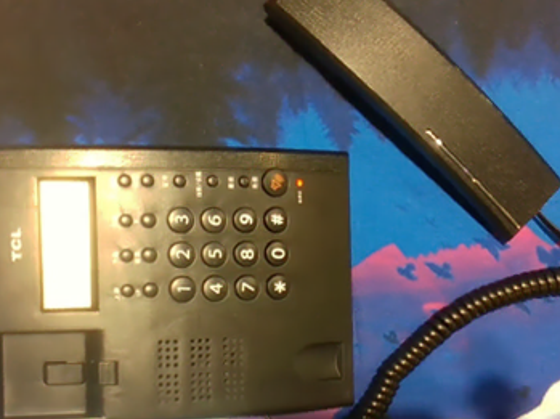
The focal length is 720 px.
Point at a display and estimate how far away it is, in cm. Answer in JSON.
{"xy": [64, 243], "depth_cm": 37.5}
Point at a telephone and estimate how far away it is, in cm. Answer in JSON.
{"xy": [166, 288], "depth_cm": 38.3}
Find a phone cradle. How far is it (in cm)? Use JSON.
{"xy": [170, 373], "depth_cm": 38.3}
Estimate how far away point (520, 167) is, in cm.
40.6
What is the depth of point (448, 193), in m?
0.430
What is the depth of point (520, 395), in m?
0.429
